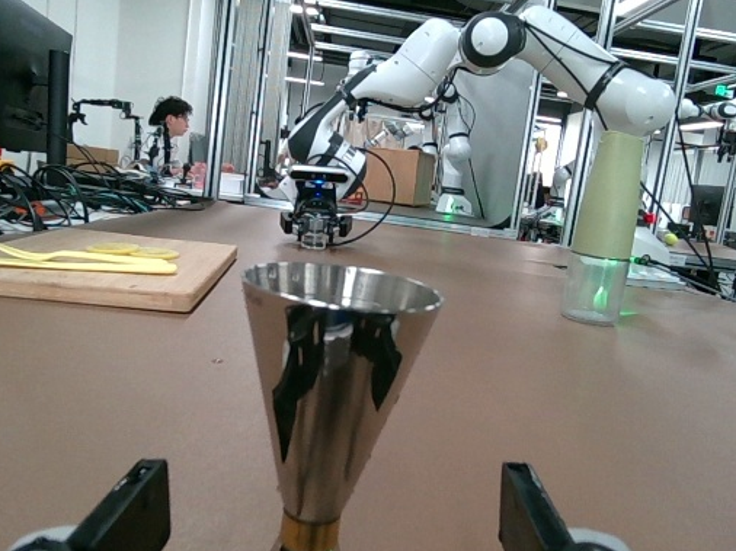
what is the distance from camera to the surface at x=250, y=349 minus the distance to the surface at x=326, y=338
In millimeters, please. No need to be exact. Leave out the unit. 311
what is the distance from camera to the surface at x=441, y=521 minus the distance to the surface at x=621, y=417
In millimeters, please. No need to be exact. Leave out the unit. -145
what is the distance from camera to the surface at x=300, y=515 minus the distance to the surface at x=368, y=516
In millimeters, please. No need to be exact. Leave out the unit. -97
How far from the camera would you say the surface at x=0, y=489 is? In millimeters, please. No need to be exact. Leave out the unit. 221
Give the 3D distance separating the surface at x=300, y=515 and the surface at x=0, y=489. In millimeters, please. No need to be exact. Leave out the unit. 153
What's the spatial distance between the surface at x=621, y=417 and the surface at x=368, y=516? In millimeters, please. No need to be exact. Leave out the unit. 229
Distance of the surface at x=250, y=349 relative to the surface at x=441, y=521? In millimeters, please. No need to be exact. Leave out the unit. 226
